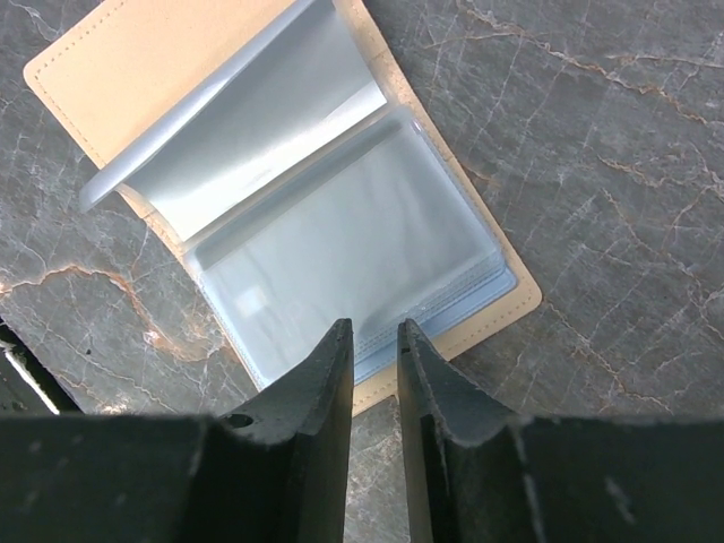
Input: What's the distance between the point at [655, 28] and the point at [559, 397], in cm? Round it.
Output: I'd say 13 centimetres.
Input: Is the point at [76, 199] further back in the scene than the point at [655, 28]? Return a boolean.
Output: true
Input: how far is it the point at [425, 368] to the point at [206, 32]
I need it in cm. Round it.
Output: roughly 14 centimetres
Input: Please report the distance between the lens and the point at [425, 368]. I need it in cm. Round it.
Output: The point at [425, 368] sits about 10 centimetres away.
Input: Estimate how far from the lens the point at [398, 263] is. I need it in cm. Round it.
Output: Roughly 17 centimetres.
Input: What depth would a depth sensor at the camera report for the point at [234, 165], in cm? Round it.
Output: Around 18 centimetres.
